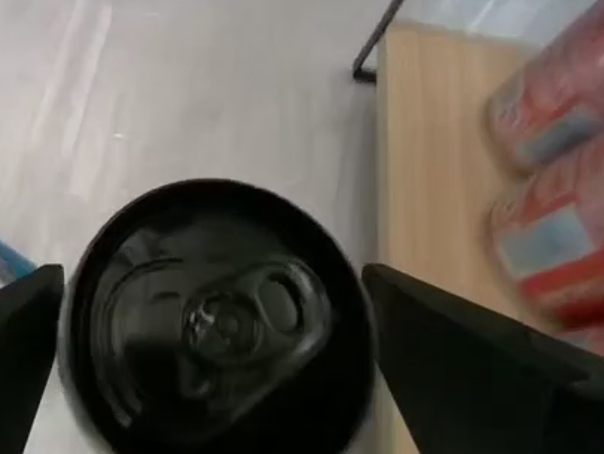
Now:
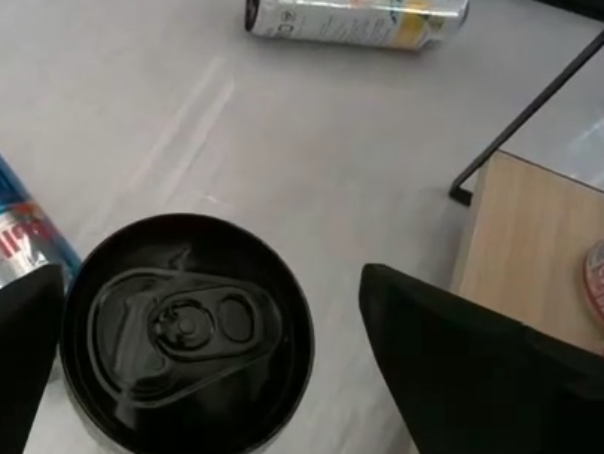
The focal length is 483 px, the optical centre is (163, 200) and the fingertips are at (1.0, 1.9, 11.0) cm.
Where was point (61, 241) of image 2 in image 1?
out of view
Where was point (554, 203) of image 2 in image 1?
[450, 62]
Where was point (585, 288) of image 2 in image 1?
[493, 136]
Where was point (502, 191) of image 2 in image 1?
[404, 63]
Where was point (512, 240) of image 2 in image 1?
[423, 107]
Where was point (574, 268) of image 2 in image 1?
[480, 118]
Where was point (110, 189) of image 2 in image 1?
[10, 158]
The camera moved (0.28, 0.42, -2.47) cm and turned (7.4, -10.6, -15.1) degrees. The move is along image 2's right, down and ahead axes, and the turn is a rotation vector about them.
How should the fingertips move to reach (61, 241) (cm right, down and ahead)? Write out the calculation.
In image 1: out of view, so can't triangulate
Depth ≈ 24.6 cm
Right of the camera = (x - centre x) × depth / focal length = (61 - 163) × 24.6 / 483 = -5.2 cm
Down from the camera = (y - centre y) × depth / focal length = (241 - 200) × 24.6 / 483 = 2.1 cm
Offset = (right, down, depth) - fingertips = (-5.2, 2.1, 24.6) - (1.0, 1.9, 11.0) = (-6.2, 0.2, 13.6) cm
Is that point where the fingertips would close? no
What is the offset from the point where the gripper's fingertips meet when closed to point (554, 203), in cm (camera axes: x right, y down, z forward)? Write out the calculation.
In image 1: (450, 62)
Lens distortion: small
Without the rotation = (450, 62) rotated by (-7.4, 10.6, 15.1) degrees = (602, 213)
Parallax in x = 602 - 554 = 48 px
Pixels from centre = 602 - 163 = 439 px
Depth = (focal length × move right - pixels from centre × move ahead) / parallax = (483 × 0.28 - 439 × (-2.47)) / 48 = (135.24 - (-1084.33)) / 48 = 1219.57 / 48 = 25.4 cm
Right of the camera ≈ 20.8 cm
Down from the camera ≈ 0.2 cm
Offset = (right, down, depth) - fingertips = (20.8, 0.2, 25.4) - (1.0, 1.9, 11.0) = (19.8, -1.7, 14.4) cm
Is that point where the fingertips would close? no
